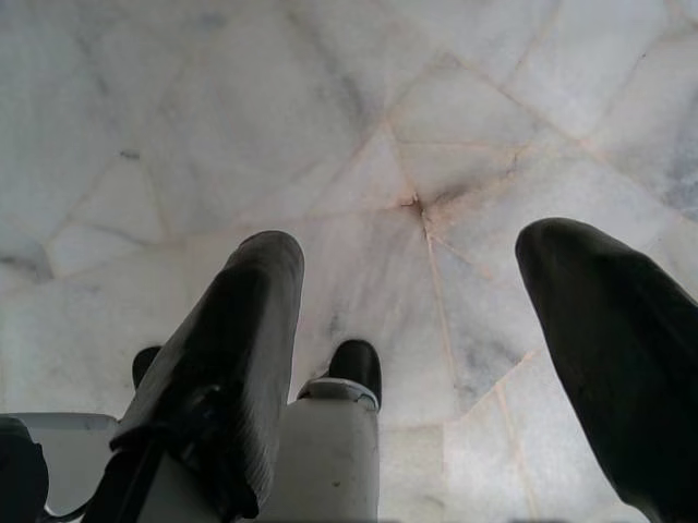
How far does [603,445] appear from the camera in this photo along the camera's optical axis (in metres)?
0.070

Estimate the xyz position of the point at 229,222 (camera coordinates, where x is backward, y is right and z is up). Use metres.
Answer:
(-0.659, -0.182, 0.046)

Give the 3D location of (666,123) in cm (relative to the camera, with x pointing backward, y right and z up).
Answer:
(-63.9, 46.4, 19.0)

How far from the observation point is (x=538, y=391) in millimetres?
602

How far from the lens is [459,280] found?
2.050ft

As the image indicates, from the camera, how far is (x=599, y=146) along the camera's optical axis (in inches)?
25.21

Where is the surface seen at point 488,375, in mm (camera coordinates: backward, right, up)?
(-608, 192, -171)

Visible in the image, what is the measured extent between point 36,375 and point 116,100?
0.444 m

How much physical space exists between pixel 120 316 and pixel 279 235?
650 millimetres

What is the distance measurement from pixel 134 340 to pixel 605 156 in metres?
0.748

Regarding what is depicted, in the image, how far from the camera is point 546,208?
0.632 m

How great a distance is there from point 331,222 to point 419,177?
0.483 ft

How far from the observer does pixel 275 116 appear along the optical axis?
67.4 cm

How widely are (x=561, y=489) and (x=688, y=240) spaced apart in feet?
1.288

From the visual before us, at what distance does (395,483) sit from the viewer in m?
0.603

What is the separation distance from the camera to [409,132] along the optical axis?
0.658 metres

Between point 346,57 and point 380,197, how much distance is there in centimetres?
23.0

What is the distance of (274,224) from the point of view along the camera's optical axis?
0.654 metres
